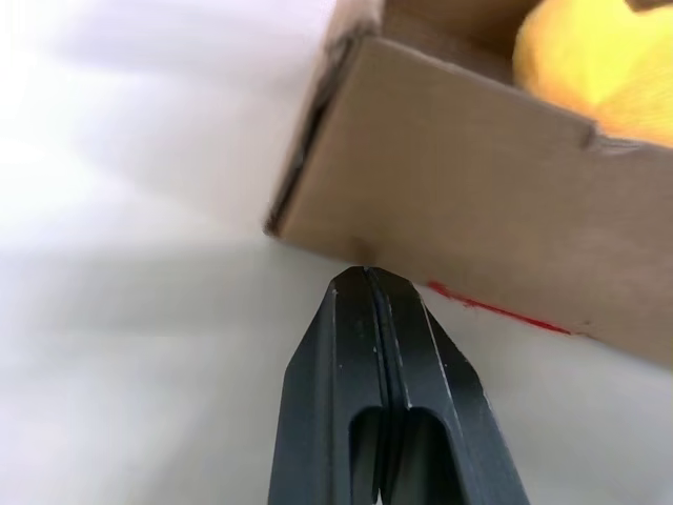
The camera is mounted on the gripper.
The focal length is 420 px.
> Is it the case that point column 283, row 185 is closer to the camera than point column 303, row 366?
No
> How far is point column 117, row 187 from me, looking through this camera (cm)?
10.2 cm
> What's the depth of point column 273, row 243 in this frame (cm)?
10.1 cm
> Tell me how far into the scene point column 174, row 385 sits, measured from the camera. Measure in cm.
8.5 cm
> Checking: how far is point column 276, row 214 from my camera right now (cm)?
9.6 cm
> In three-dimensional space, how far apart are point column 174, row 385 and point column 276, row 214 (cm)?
4.3 cm
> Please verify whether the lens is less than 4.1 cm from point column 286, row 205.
No
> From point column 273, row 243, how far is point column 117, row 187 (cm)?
4.1 cm
